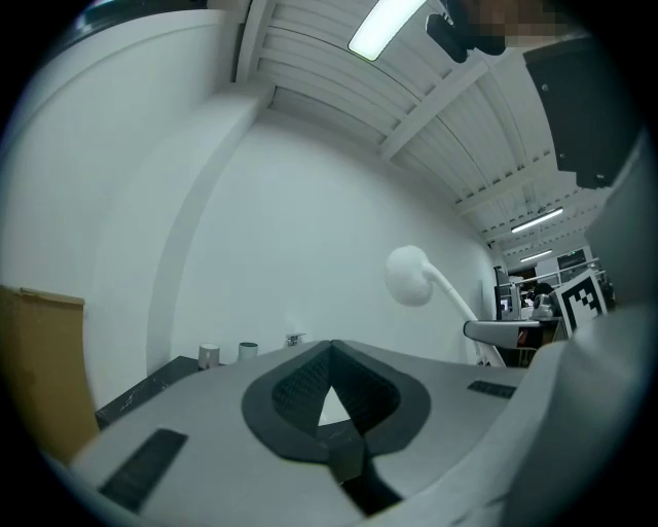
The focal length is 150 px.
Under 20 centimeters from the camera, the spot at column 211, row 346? Nope
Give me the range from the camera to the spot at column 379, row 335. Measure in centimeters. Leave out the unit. 102.9
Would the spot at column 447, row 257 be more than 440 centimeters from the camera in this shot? Nope
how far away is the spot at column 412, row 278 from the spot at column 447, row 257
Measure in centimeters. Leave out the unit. 208.0
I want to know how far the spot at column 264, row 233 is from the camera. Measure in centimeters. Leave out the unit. 83.2
